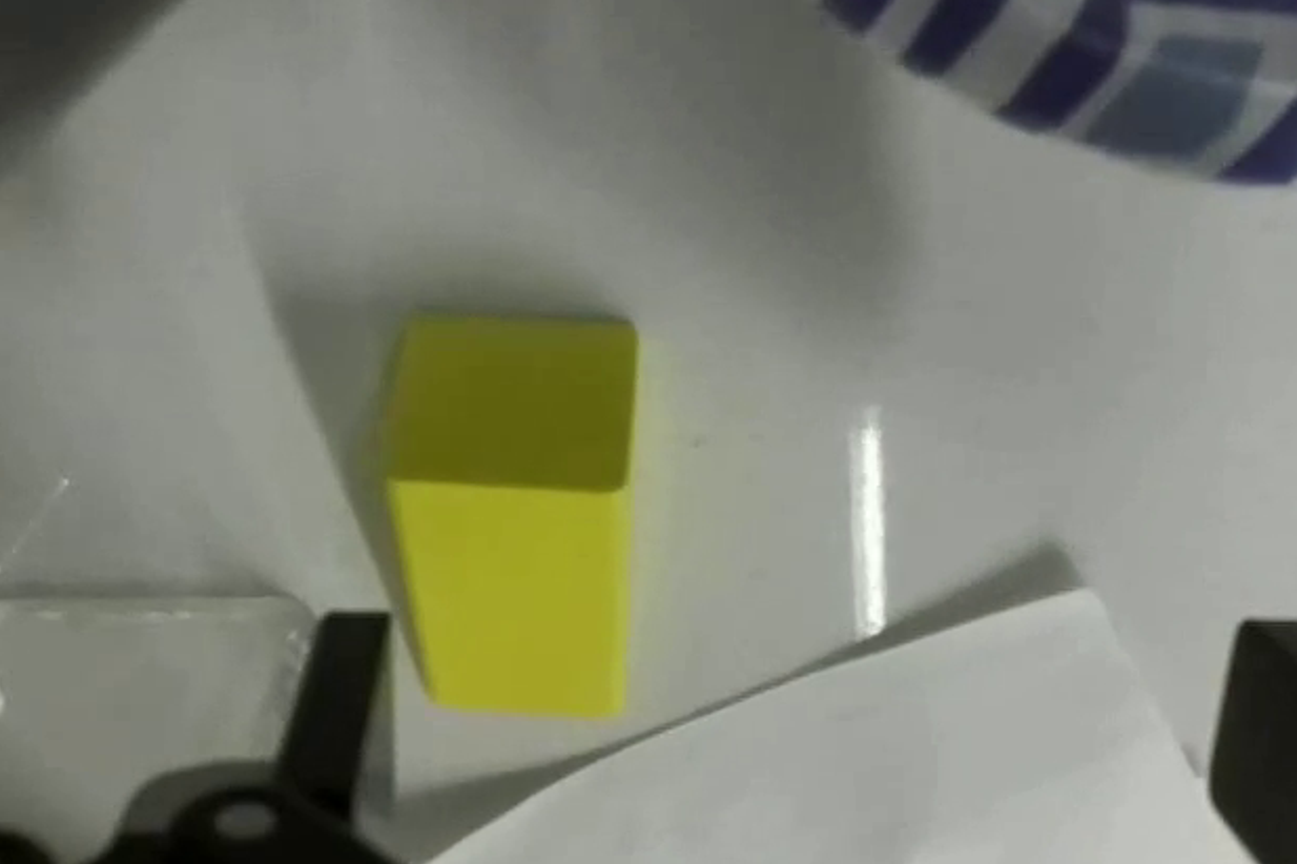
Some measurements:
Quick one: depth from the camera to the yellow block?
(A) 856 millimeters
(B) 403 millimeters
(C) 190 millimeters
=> (C)
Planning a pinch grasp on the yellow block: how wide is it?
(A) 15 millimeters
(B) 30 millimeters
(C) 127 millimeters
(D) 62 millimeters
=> (B)
